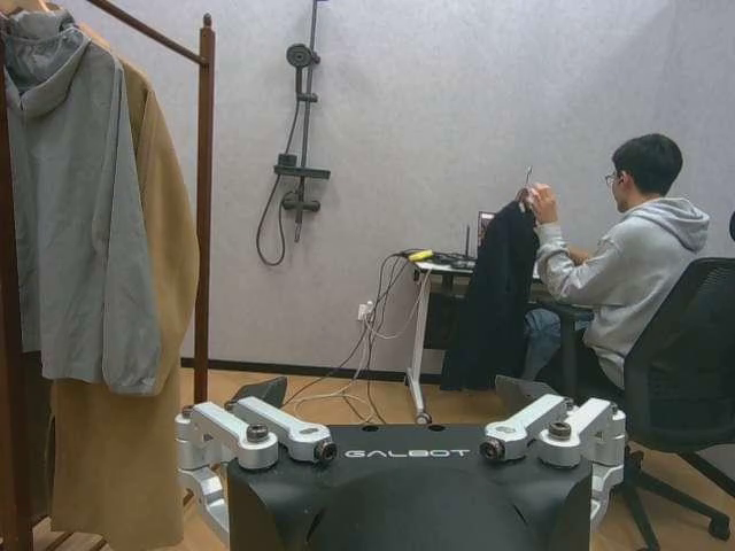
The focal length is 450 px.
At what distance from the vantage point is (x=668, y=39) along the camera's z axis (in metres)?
2.257

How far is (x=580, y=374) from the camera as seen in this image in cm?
147.1

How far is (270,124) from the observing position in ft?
7.355

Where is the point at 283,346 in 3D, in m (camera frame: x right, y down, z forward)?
(-0.470, 0.346, 2.457)

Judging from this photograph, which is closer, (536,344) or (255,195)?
(536,344)

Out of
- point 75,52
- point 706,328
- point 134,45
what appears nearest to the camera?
point 75,52

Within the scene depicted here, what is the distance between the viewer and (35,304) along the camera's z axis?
89.1 cm

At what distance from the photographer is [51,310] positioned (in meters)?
0.826

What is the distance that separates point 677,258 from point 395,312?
1384mm

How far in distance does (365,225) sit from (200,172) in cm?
101.3

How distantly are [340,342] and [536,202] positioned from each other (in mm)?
1337

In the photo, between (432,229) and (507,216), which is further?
(432,229)

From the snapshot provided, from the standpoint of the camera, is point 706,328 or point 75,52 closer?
point 75,52

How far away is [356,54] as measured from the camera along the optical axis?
220.5cm

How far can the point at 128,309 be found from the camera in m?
0.842

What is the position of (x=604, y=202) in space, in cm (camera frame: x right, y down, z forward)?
(125.4, -42.6, 240.8)

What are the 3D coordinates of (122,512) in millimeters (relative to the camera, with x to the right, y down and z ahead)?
(-543, 505, 984)

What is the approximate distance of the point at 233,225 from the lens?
2.322 meters

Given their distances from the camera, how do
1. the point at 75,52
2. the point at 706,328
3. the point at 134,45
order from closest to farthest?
the point at 75,52 < the point at 706,328 < the point at 134,45

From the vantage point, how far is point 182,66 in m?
2.164

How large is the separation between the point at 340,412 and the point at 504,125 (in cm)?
164.2

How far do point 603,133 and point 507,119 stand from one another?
0.521 metres

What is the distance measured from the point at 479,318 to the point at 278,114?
1.426m
